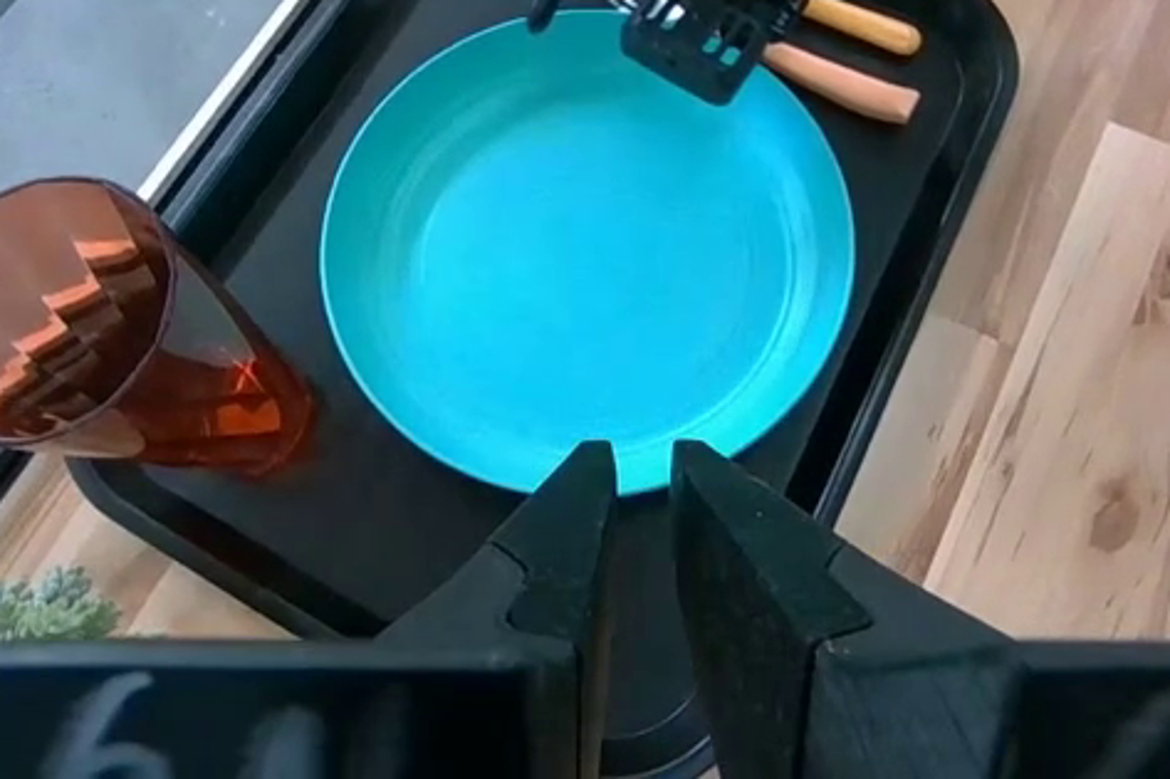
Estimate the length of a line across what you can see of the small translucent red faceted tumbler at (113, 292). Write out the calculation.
True size ≈ 8.7 cm
Edge pixels: (95, 456), (125, 190)
Size in the image = sqrt((125 - 95)^2 + (456 - 190)^2) = 268 px
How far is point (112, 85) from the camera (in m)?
1.548
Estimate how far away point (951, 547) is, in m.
0.363
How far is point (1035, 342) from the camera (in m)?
0.391
